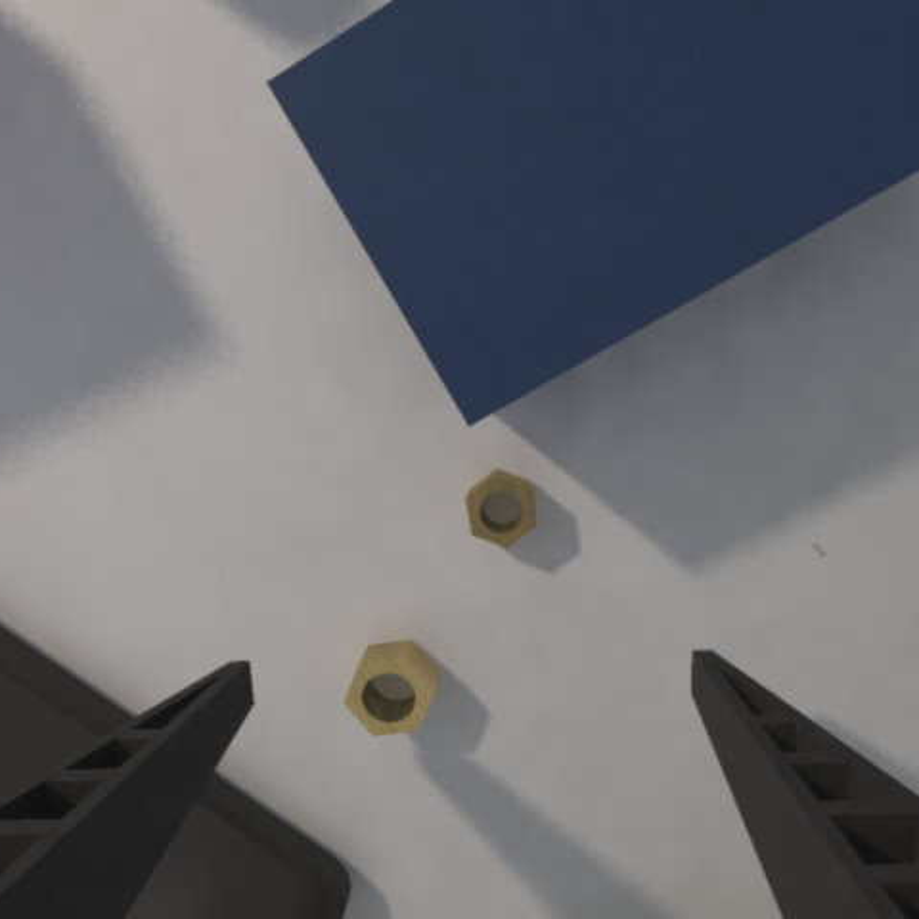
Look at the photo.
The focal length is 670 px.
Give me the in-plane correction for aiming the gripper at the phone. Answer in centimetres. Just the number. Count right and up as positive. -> (-8.8, -1.6)
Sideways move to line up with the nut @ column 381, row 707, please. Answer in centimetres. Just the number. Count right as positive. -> -2.0
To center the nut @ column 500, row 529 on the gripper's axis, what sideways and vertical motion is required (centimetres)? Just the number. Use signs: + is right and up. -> (0.5, 2.2)
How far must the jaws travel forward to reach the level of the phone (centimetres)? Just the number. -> 1.5
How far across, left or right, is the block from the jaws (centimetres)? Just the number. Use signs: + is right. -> 2.2
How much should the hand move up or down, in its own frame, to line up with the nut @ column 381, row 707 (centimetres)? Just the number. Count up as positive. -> -1.7
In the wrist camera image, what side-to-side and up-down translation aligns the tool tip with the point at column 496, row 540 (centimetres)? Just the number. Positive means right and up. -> (0.4, 2.0)
